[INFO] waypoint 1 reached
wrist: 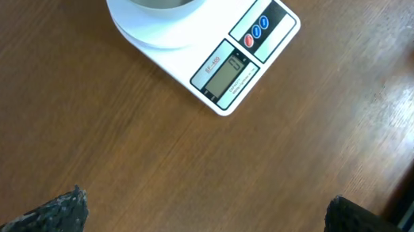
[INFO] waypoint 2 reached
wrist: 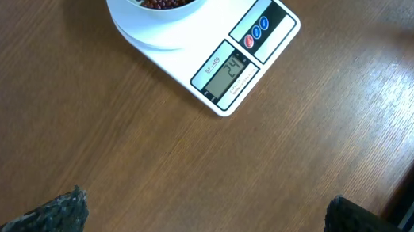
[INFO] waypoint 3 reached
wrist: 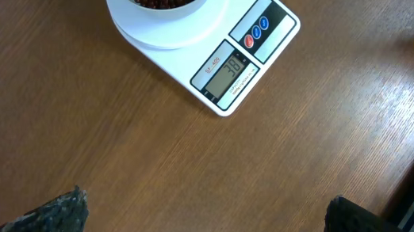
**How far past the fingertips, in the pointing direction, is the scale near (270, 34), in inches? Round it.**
10

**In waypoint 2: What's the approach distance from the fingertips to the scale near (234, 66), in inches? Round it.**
9

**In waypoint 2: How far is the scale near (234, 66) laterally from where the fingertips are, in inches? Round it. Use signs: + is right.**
1

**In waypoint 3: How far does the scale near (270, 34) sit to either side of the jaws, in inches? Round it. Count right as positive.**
3

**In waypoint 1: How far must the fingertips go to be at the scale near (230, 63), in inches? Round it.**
9

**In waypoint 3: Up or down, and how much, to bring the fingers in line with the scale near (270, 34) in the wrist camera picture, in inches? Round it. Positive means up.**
1

